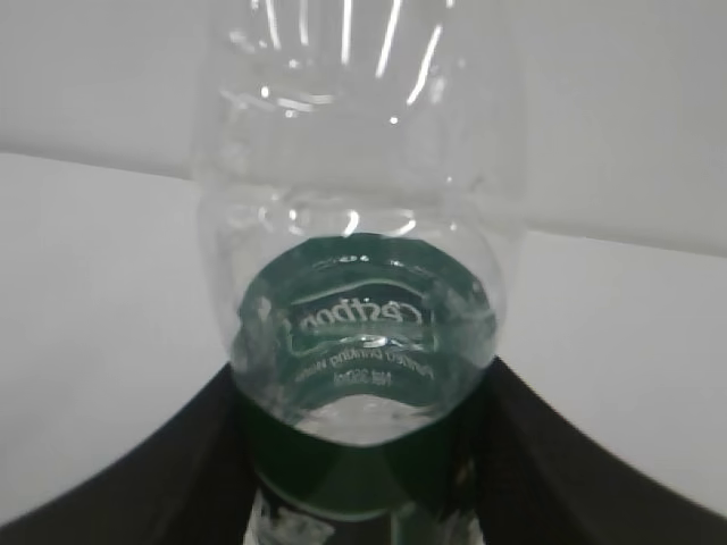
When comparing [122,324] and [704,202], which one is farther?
[704,202]

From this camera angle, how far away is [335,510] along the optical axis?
96 mm

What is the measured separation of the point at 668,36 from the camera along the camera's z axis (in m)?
0.37

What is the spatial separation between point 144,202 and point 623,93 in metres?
0.38

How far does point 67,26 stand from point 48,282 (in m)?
0.22

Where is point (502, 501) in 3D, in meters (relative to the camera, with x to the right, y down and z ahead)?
(0.022, 0.040, 0.091)

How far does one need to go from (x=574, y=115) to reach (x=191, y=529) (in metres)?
0.41

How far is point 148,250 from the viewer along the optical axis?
1.330 ft

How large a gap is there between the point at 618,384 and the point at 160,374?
0.829ft

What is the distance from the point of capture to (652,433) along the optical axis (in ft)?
0.93

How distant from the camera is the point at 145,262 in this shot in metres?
0.39

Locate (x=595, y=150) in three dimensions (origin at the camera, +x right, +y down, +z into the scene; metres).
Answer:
(0.176, -0.078, 0.430)

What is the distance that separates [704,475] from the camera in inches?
10.36

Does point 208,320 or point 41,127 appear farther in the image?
point 41,127

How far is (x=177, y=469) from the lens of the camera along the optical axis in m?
0.07

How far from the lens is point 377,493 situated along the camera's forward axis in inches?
3.73

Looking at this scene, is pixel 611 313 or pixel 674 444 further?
pixel 611 313
